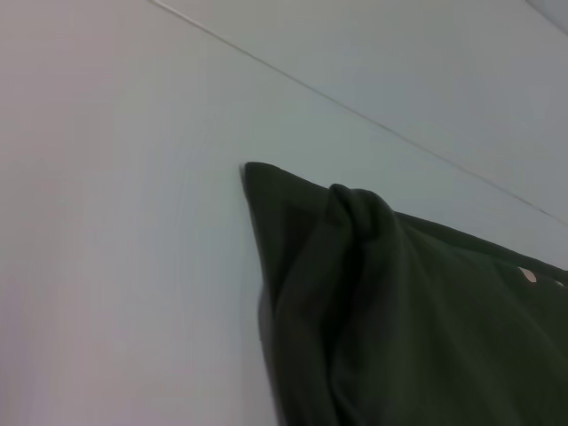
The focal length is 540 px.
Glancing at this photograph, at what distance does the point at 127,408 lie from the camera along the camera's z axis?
170 millimetres

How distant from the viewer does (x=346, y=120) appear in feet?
1.16

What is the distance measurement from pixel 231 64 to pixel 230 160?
0.08 meters

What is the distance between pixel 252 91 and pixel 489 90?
0.34m

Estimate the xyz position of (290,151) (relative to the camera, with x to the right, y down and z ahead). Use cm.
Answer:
(0.7, -3.6, 29.7)

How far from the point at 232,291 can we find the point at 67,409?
78 mm

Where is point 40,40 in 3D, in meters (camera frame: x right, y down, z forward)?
(-0.103, -0.076, 0.236)

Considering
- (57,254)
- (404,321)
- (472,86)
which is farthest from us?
(472,86)

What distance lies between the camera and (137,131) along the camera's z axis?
0.783 ft

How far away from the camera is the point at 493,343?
0.30m

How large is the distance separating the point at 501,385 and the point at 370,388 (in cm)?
9.5

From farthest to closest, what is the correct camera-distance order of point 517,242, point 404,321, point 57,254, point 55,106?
point 517,242
point 404,321
point 55,106
point 57,254

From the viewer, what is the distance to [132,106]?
0.806ft

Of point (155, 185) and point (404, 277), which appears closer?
point (155, 185)

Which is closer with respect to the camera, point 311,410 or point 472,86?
point 311,410

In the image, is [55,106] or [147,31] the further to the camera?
[147,31]

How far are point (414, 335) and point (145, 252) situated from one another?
5.34 inches

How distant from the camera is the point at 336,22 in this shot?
431mm

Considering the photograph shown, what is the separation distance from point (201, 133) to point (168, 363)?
0.12 meters

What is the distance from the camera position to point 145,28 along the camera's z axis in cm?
28.5

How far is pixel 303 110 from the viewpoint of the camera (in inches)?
12.91

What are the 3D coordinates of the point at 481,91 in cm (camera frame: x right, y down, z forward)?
(20.1, -12.3, 53.7)

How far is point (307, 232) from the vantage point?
26.1cm
